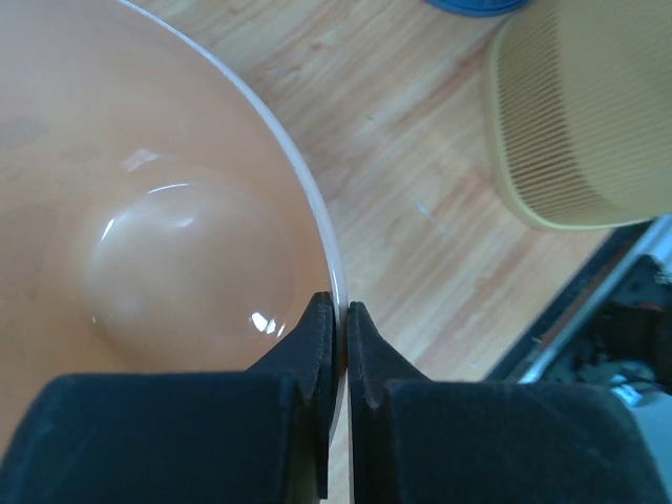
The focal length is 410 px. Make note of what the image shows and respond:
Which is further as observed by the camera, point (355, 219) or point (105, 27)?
point (355, 219)

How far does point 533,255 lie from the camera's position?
1.476 feet

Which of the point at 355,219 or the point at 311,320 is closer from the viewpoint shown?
the point at 311,320

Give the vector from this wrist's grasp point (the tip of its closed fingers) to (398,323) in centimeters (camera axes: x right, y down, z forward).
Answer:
(5.7, 5.1, 26.7)

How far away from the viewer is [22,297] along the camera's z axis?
0.649 feet

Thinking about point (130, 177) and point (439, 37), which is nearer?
point (130, 177)

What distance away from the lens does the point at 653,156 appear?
11.48 inches

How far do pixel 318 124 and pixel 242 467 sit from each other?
15.69 inches

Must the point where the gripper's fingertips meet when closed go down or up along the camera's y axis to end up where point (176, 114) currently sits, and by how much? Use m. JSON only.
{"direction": "up", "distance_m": 0.082}

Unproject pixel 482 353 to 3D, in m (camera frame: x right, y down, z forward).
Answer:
(0.149, 0.104, 0.436)

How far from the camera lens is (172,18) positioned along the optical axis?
0.374 metres

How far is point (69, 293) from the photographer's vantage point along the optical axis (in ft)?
0.703

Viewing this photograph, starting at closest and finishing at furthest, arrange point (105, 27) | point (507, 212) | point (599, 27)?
point (105, 27)
point (599, 27)
point (507, 212)

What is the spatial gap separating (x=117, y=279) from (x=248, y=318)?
0.244ft

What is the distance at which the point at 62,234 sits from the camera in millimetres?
209

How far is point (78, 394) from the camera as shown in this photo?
0.033 m

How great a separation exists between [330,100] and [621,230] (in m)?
0.372

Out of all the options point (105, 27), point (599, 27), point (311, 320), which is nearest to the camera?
point (311, 320)

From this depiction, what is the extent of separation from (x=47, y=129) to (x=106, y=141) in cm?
2.3

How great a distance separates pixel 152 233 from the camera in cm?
21.7

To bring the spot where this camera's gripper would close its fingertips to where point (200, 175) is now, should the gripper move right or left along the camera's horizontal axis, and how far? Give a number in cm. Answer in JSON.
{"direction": "left", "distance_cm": 7.2}

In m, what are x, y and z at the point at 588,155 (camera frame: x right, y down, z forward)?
(0.201, -0.082, 0.332)

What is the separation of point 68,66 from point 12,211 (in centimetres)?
7.6

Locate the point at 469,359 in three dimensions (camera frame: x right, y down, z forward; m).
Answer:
(0.135, 0.110, 0.433)

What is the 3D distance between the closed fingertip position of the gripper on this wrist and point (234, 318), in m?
0.090

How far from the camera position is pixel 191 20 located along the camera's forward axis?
37.7 centimetres

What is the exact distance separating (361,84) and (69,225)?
301 millimetres
